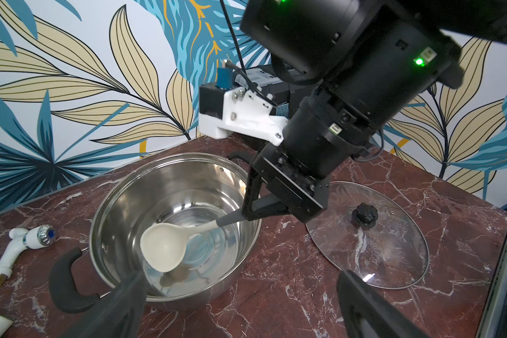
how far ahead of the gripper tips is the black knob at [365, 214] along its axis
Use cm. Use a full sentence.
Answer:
Along the gripper's pointing direction, the black knob at [365, 214] lies ahead of the fingertips by 25.9 cm.
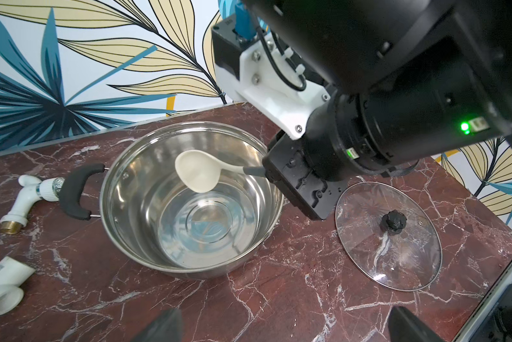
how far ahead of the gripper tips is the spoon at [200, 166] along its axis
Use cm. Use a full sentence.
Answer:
Along the gripper's pointing direction, the spoon at [200, 166] lies ahead of the fingertips by 29.9 cm.
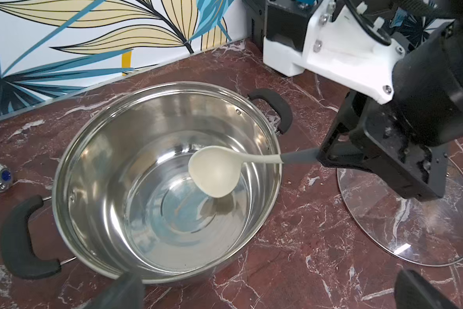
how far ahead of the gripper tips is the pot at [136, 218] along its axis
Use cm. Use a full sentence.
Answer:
Along the gripper's pointing direction, the pot at [136, 218] lies ahead of the fingertips by 23.0 cm.
